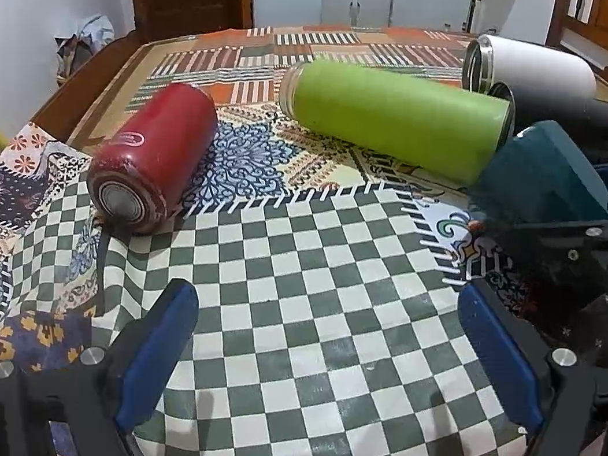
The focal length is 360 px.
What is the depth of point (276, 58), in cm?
98.1
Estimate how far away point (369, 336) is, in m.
0.154
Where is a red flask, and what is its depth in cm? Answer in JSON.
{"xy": [140, 174], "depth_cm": 17.3}
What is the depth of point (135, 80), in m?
0.875
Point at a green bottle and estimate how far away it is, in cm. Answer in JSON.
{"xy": [445, 130], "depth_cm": 22.1}
